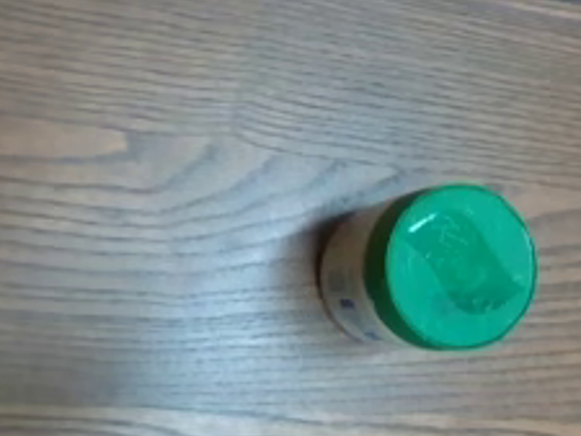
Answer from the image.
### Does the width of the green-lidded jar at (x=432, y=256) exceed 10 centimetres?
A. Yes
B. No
B

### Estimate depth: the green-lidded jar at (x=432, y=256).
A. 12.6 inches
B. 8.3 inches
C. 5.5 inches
A

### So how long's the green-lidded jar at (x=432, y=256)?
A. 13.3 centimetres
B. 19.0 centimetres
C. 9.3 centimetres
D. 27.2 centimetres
C

